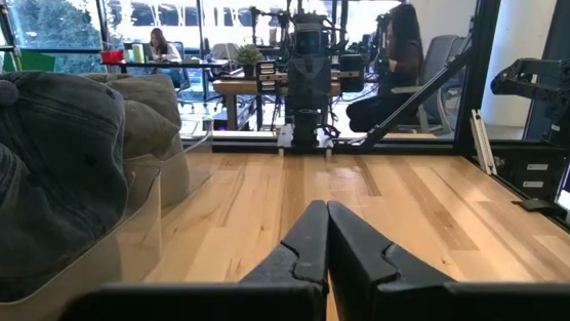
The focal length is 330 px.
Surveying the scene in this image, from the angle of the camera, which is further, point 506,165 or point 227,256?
point 506,165

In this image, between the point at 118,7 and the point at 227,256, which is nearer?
the point at 227,256

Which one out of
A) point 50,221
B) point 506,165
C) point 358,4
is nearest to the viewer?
point 50,221

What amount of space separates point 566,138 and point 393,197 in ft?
1.704

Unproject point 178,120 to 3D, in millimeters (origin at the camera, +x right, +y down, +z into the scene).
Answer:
(-167, -63, 530)

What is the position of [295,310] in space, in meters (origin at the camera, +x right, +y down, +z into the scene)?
(0.001, 0.016, 0.035)

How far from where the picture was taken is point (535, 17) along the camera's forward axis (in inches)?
132.64

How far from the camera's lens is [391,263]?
0.064 metres

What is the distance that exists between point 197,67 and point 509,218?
4562 millimetres

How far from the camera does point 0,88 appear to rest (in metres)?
0.228

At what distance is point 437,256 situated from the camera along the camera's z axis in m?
0.405

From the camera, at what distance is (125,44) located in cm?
455.5

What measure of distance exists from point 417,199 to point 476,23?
0.400 m

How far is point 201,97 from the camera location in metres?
4.815

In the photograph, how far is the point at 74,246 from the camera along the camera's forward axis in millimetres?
252

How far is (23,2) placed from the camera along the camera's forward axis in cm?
449.3

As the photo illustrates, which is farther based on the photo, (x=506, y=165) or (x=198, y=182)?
(x=506, y=165)

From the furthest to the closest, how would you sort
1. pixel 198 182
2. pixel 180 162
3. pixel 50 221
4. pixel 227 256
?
pixel 198 182
pixel 180 162
pixel 227 256
pixel 50 221

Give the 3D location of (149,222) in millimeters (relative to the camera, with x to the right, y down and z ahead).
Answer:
(-156, 71, 387)

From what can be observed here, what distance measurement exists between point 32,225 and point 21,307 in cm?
5.3

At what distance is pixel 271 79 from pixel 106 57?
15.727 feet

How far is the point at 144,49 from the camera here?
456.1 cm

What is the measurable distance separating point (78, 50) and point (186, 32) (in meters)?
1.523
